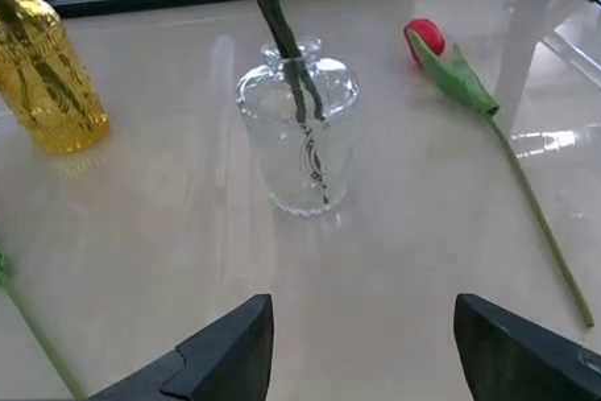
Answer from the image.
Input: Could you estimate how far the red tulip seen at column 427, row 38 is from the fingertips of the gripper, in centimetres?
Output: 35.8 centimetres.
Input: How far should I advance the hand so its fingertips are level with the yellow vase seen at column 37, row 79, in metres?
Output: 0.236 metres.
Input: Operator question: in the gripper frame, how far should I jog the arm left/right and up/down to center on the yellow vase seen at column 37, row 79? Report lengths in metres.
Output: 0.222 metres to the left / 0.061 metres up.
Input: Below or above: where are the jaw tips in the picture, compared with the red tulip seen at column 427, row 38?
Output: Below.
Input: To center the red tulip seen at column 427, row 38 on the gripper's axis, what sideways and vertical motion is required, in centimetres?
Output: 8.4 centimetres to the right / 9.7 centimetres up.
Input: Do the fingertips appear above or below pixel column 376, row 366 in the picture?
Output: Above.
